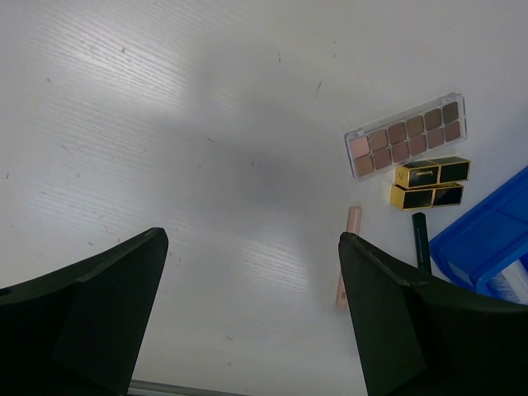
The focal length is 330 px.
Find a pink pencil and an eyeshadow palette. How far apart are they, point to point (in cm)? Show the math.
Pink pencil: pixel (355, 212), depth: about 35.7 cm
Eyeshadow palette: pixel (394, 140), depth: about 33.4 cm
Offset in the image plane: about 8.3 cm
Depth offset = 35.7 - 33.4 = 2.3 cm
Distance = sqrt(offset in the image plane^2 + depth offset^2) = sqrt(8.3^2 + 2.3^2) = 8.6 cm
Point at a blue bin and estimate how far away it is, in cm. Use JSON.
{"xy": [487, 239], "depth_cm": 34.8}
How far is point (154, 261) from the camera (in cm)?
13.5
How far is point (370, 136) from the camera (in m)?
0.328
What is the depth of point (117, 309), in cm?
10.2
